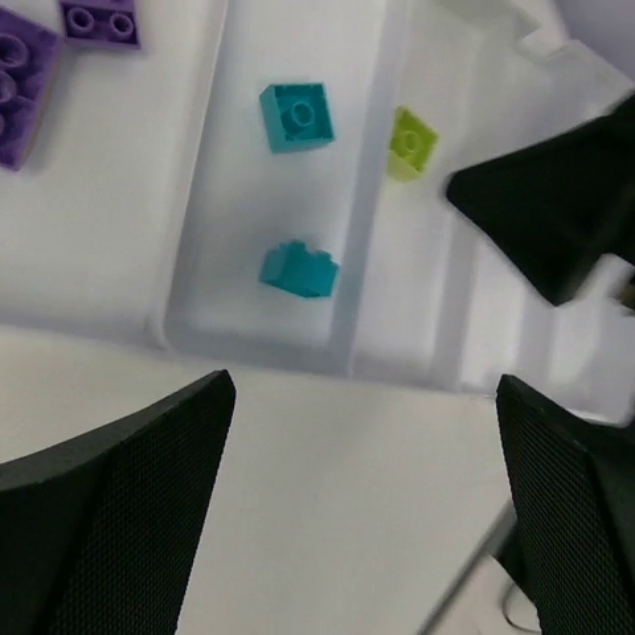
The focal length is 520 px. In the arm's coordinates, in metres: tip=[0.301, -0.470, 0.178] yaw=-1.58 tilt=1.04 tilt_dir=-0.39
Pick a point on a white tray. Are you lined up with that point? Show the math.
White tray: pixel (69, 238)
Where the gripper would land if lowered vertically: (213, 362)
Offset right in the image ≈ -0.073 m
Offset up in the image ≈ 0.060 m
Image right, in the arm's axes = (cos(yaw), sin(yaw)) = (cos(-1.58), sin(-1.58)) = (-0.009, -1.000)
Image up, in the arm's axes = (-sin(yaw), cos(yaw)) = (1.000, -0.009)
Move = offset right × image right + offset up × image up = -0.073 × (-0.009, -1.000) + 0.060 × (1.000, -0.009) = (0.061, 0.072) m
Target = tip + move = (0.301, -0.470) + (0.061, 0.072) = (0.362, -0.398) m
Distance to move = √(0.061² + 0.072²) = 0.094 m
Lined up (within 0.02 m)? 0.094 ≥ 0.02, so no
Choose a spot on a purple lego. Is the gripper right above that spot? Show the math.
Purple lego: pixel (95, 23)
Where the gripper would land if lowered vertically: (213, 362)
Offset right in the image ≈ -0.066 m
Offset up in the image ≈ 0.159 m
Image right, in the arm's axes = (cos(yaw), sin(yaw)) = (cos(-1.58), sin(-1.58)) = (-0.009, -1.000)
Image up, in the arm's axes = (-sin(yaw), cos(yaw)) = (1.000, -0.009)
Move = offset right × image right + offset up × image up = -0.066 × (-0.009, -1.000) + 0.159 × (1.000, -0.009) = (0.160, 0.065) m
Target = tip + move = (0.301, -0.470) + (0.160, 0.065) = (0.461, -0.405) m
Distance to move = √(0.160² + 0.065²) = 0.173 m
Lined up (within 0.02 m)? 0.173 ≥ 0.02, so no
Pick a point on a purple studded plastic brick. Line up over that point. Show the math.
Purple studded plastic brick: pixel (9, 53)
Where the gripper would land if lowered vertically: (213, 362)
Offset right in the image ≈ -0.098 m
Offset up in the image ≈ 0.134 m
Image right, in the arm's axes = (cos(yaw), sin(yaw)) = (cos(-1.58), sin(-1.58)) = (-0.009, -1.000)
Image up, in the arm's axes = (-sin(yaw), cos(yaw)) = (1.000, -0.009)
Move = offset right × image right + offset up × image up = -0.098 × (-0.009, -1.000) + 0.134 × (1.000, -0.009) = (0.135, 0.097) m
Target = tip + move = (0.301, -0.470) + (0.135, 0.097) = (0.436, -0.373) m
Distance to move = √(0.135² + 0.097²) = 0.166 m
Lined up to begin with (within 0.02 m)? 0.166 ≥ 0.02, so no
